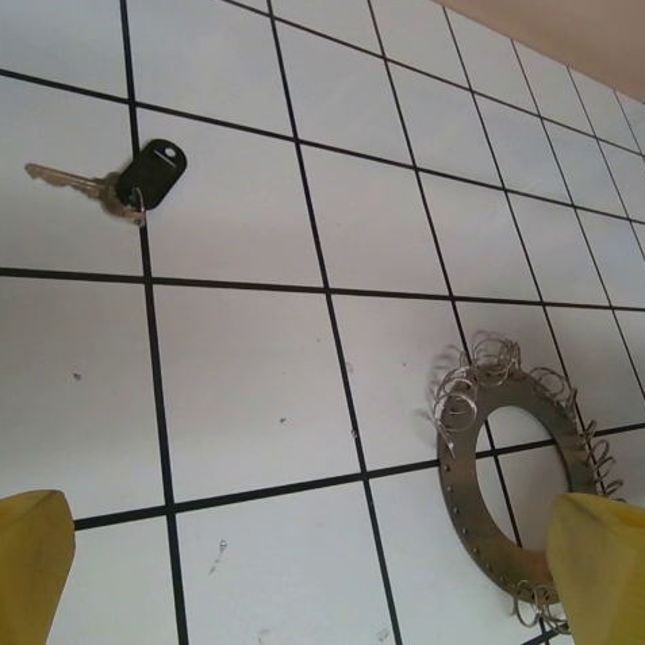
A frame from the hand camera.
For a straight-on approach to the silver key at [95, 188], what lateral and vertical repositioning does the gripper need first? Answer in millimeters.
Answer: 97 millimeters to the left, then 19 millimeters up
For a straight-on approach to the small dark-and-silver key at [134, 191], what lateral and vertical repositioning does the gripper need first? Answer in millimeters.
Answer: 82 millimeters to the left, then 16 millimeters up
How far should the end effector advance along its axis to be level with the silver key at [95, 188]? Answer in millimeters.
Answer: 178 millimeters
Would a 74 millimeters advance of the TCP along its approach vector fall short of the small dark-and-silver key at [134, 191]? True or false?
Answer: true
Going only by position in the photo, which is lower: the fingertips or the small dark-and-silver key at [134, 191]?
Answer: the fingertips
